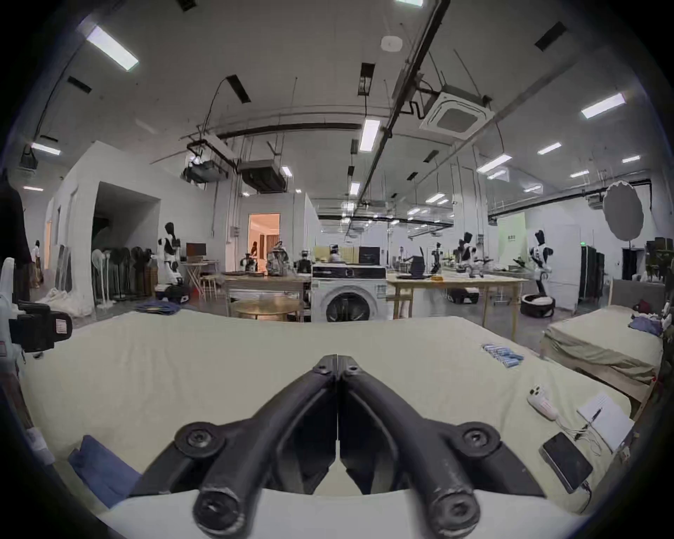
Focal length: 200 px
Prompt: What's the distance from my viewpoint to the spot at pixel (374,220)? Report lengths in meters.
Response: 8.22 meters

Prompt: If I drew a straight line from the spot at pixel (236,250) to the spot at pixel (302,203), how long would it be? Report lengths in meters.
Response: 2.76 meters

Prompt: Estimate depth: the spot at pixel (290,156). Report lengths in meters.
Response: 7.32 meters

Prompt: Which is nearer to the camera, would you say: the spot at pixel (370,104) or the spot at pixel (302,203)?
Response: the spot at pixel (370,104)

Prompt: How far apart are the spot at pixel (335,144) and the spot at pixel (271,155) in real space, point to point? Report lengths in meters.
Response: 2.68 meters

